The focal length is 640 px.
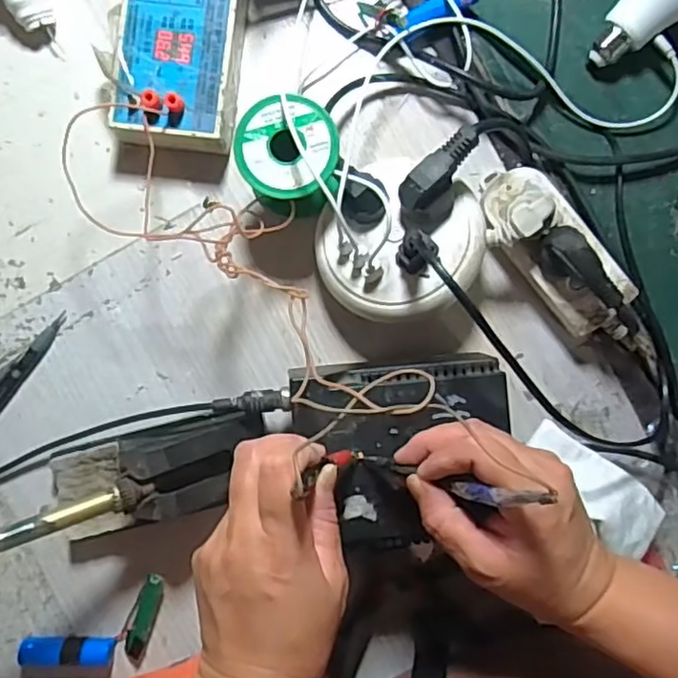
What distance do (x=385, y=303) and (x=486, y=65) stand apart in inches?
8.26

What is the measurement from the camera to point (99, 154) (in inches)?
18.94

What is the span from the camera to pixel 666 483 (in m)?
0.47

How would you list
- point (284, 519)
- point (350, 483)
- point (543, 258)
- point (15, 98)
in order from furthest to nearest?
point (15, 98), point (543, 258), point (350, 483), point (284, 519)

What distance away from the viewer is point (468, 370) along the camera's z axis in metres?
0.40

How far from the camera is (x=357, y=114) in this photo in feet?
1.57

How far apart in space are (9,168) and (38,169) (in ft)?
0.08

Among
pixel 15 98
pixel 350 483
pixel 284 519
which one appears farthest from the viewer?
pixel 15 98

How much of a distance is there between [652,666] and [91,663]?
37.6cm

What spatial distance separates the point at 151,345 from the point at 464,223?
25.0 centimetres

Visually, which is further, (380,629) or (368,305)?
(380,629)

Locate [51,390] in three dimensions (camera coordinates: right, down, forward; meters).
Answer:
(-0.219, 0.039, 0.487)

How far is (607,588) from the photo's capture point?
330 mm

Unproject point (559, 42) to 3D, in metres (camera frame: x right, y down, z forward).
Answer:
(0.168, -0.227, 0.476)

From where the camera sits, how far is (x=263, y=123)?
0.41 m

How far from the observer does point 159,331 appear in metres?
0.48

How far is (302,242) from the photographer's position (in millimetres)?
475

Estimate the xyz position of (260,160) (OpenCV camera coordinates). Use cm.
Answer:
(-5.1, -11.7, 41.0)

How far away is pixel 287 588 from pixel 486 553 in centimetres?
10.5

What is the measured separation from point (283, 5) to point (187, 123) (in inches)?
4.99

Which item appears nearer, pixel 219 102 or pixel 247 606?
pixel 247 606

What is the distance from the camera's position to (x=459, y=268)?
42.3cm

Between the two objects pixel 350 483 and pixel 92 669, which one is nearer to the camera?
pixel 350 483
